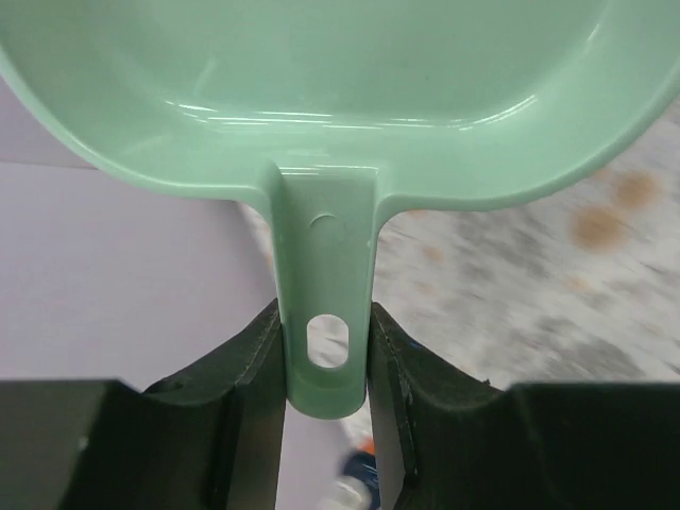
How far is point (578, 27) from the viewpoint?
10.4 centimetres

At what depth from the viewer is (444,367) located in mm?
86

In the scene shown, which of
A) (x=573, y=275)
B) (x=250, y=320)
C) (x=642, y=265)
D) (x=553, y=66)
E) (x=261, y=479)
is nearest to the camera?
(x=261, y=479)

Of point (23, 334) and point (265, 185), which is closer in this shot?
point (265, 185)

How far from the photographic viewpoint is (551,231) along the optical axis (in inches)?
15.15

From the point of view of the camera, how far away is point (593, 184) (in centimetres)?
36.2

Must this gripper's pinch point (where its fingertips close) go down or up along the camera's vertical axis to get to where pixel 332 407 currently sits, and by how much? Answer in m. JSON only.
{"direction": "down", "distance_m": 0.028}

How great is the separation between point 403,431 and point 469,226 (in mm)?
394

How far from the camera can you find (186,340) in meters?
0.506

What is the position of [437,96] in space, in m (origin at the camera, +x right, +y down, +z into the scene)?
(0.029, -0.045, 0.115)

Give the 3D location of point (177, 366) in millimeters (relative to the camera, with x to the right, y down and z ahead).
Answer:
(-178, 124, 480)

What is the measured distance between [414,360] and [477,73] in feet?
0.254

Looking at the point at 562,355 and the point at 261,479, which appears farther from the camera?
the point at 562,355

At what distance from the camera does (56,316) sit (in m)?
0.426

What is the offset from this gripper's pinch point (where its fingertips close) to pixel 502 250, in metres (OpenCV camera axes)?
(0.172, -0.027, 0.266)

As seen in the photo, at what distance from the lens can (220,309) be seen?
565 millimetres

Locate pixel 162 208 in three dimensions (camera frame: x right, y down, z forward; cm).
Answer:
(-24.5, -7.2, 59.9)

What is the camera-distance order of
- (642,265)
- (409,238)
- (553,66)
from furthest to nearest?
(409,238)
(642,265)
(553,66)

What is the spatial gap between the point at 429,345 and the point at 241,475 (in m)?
0.425

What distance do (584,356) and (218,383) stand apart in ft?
1.299

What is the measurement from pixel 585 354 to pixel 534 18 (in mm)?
356

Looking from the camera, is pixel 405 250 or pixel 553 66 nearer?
pixel 553 66

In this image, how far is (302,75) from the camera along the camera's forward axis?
11.7cm

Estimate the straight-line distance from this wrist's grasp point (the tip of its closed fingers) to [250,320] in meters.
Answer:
0.460

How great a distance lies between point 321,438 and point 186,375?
20.38 inches

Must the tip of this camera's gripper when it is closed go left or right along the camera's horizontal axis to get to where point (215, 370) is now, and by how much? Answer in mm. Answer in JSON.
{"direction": "left", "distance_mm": 22}

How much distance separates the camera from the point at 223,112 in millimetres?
123
